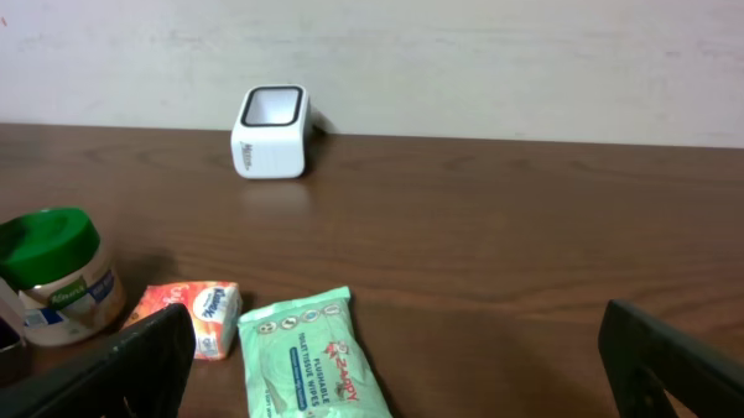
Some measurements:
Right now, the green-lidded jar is 28.2 cm from the gripper tips.
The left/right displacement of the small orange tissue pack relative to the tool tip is 13.1 cm left.
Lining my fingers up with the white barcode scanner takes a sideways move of 14.8 cm left.
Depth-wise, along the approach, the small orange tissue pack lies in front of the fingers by 15.6 cm.
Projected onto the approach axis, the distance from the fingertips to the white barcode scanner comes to 39.1 cm.
